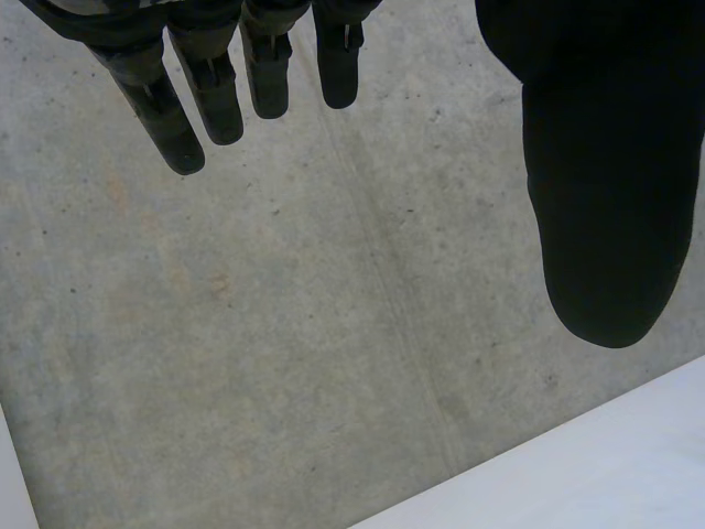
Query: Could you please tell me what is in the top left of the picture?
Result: Black robotic fingers
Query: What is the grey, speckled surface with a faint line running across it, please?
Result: It looks like a bare concrete surface, probably a floor.
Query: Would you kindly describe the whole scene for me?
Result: Four black robotic fingers reach in from the top left, and a larger, rounded black shape extends down on the right. Behind them is a mottled grey concrete surface. Plain white surfaces show at the bottom right and along the lower left edge.
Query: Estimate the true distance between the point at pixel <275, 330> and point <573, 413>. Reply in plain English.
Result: The point at pixel <275, 330> and point <573, 413> are 524 millimeters apart.
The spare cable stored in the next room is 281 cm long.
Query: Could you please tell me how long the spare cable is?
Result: 281 cm
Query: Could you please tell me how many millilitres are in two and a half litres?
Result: 2,500 millilitres
